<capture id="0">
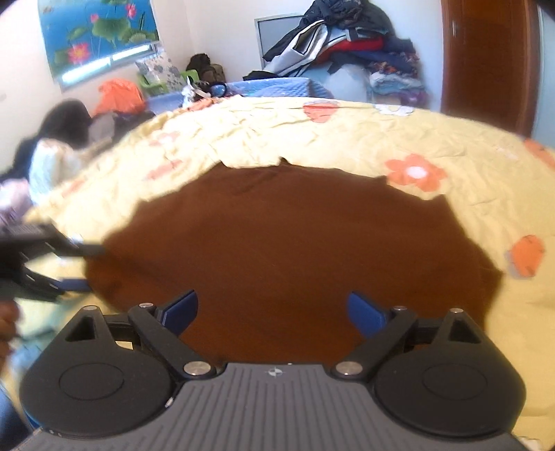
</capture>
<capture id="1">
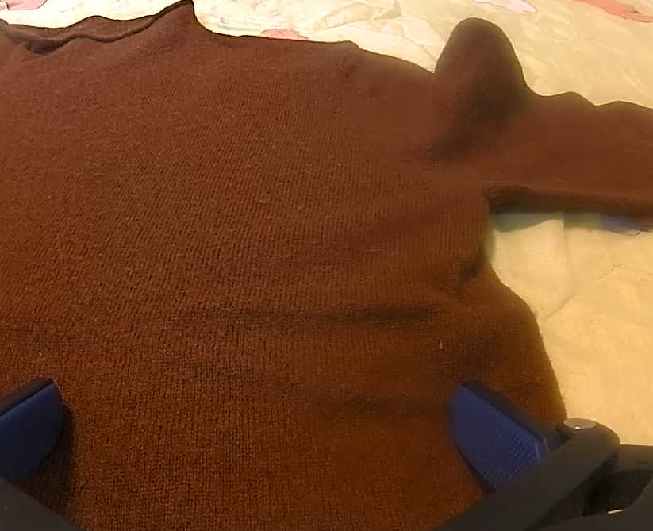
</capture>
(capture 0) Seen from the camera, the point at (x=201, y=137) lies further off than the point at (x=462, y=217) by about 29.2 cm.
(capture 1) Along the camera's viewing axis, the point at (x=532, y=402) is 14.8 cm out.
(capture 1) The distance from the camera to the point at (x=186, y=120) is 25.5 cm.
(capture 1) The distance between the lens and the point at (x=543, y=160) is 24.0 cm.
